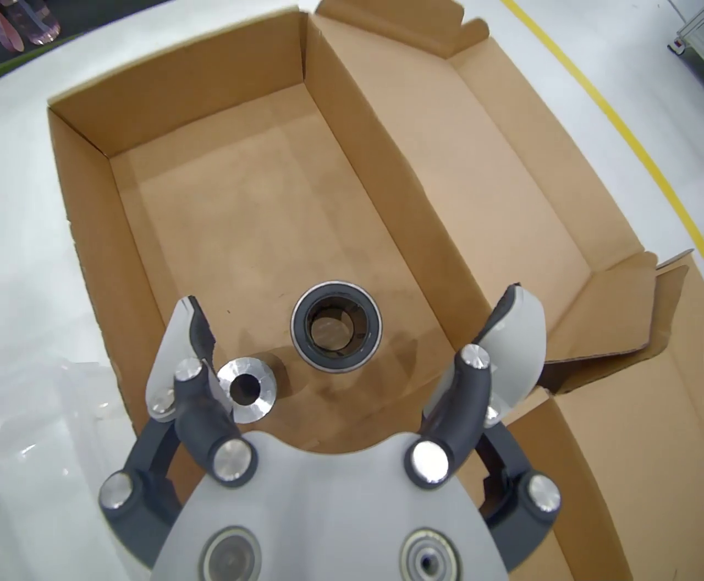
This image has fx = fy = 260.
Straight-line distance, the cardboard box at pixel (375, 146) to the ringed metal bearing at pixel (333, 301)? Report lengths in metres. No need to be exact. 0.12 metres
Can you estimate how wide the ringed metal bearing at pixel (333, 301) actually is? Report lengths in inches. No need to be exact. 2 inches
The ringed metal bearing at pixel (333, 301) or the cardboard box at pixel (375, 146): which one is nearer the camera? the ringed metal bearing
